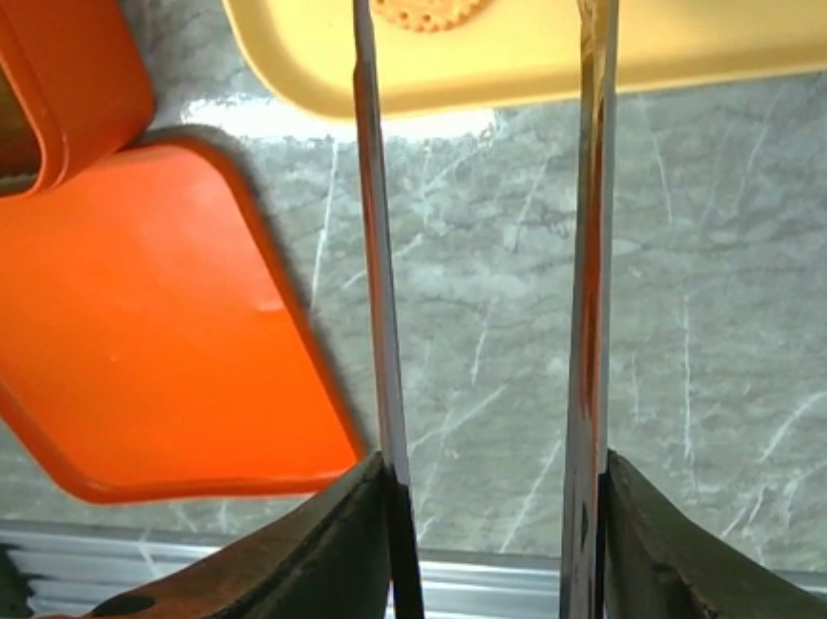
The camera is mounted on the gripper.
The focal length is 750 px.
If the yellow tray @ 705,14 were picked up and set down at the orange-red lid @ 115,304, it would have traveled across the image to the left.
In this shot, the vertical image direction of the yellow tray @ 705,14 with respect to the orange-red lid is up.
